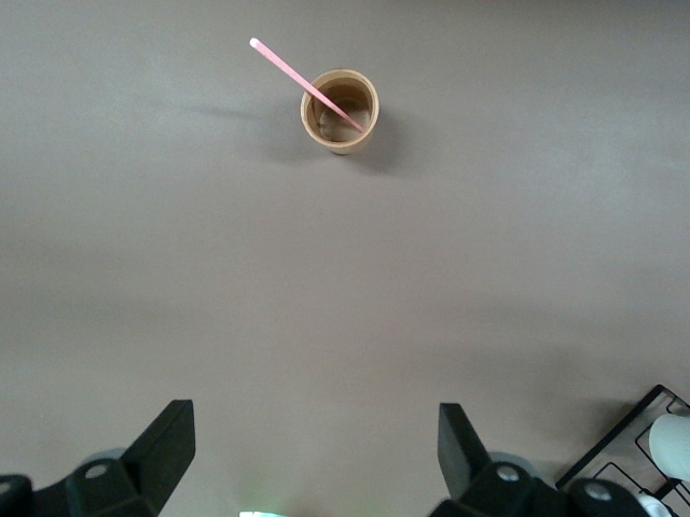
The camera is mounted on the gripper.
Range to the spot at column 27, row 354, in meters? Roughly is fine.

0.64 meters

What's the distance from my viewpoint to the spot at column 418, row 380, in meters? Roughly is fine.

0.63 meters

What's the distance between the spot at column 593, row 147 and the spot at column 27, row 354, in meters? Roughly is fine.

0.88 meters

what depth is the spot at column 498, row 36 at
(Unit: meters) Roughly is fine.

0.53 meters

